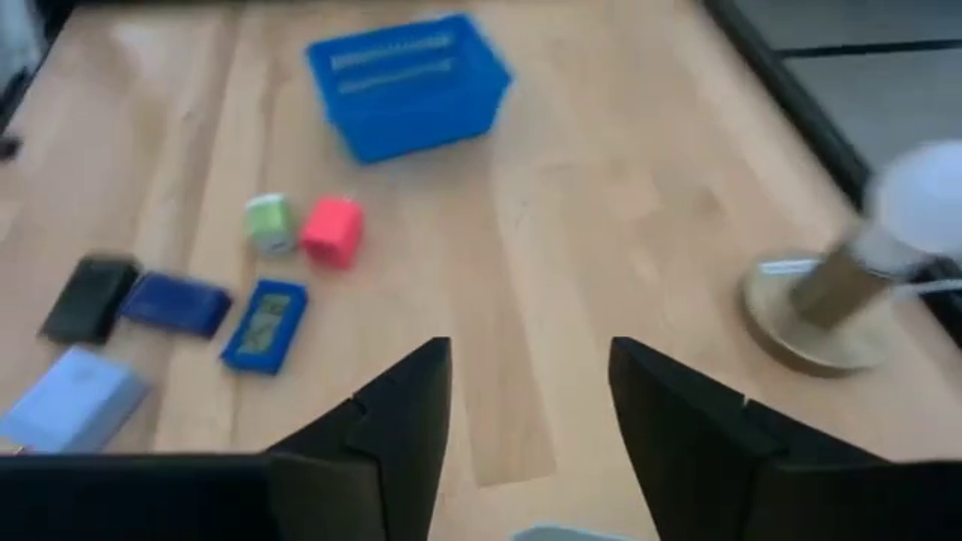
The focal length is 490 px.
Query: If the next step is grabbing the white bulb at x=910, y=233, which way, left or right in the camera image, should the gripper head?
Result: right
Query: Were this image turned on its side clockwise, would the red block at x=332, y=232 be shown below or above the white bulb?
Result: above
